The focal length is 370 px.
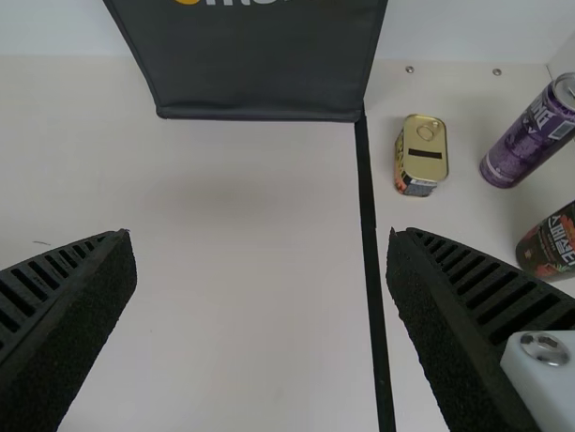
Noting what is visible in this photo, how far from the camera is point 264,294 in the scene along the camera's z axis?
0.43m

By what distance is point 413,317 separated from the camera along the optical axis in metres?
0.09

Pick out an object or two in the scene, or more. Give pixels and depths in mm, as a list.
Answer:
- purple can (531, 135): 409 mm
- dark can (559, 243): 379 mm
- Spam can (421, 155): 462 mm

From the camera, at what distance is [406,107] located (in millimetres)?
553

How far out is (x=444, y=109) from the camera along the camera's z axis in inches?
21.80

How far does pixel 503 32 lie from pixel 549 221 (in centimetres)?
32.3

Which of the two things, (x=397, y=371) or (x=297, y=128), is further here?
(x=297, y=128)

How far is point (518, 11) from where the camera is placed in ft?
1.71

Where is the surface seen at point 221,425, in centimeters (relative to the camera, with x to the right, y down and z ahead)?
(-6.7, 21.4, 37.4)

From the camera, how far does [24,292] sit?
0.08 metres

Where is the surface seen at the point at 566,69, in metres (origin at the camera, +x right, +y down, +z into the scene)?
(0.430, -0.226, 0.561)

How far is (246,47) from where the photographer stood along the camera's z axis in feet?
1.41

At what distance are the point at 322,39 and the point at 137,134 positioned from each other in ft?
0.94

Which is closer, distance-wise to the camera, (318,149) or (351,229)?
(351,229)

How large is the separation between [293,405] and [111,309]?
1.111 feet

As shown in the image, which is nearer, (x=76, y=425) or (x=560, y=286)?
(x=76, y=425)

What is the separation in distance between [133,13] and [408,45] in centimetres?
40.2

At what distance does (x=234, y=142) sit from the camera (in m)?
0.52
